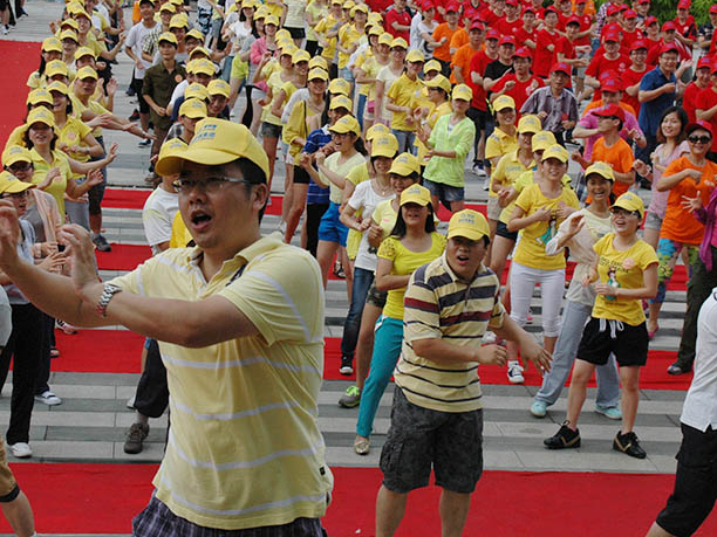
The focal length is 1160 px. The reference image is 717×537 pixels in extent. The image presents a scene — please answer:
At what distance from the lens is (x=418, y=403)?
6.53 m

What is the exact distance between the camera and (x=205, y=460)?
11.7ft

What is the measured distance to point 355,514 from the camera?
24.8 ft

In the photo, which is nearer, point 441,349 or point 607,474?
point 441,349

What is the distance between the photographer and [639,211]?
901 cm

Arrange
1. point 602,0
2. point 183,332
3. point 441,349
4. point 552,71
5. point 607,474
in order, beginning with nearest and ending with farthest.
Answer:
1. point 183,332
2. point 441,349
3. point 607,474
4. point 552,71
5. point 602,0

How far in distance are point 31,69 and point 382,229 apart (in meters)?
18.6

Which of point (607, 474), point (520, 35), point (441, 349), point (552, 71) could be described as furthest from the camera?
point (520, 35)

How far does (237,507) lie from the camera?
3559mm

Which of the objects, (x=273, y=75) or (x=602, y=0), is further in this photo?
(x=602, y=0)

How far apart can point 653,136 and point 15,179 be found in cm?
1098

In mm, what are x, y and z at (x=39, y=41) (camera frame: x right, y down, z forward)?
(-8278, -5893, 29935)

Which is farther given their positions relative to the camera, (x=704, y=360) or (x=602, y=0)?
(x=602, y=0)

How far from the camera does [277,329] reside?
11.0 ft

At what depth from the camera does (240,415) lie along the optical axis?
3.49 m

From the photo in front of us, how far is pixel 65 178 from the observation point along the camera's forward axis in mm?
10126

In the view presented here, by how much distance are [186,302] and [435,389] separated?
141 inches

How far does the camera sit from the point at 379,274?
8410 mm

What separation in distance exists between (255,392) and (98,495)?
4.43 metres

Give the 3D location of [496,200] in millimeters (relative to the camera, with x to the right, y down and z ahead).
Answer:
(1416, -699, 11969)

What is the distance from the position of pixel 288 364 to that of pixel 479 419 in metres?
3.22

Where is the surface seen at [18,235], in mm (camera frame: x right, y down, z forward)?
(-962, -93, 3265)

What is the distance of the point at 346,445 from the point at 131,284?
524cm
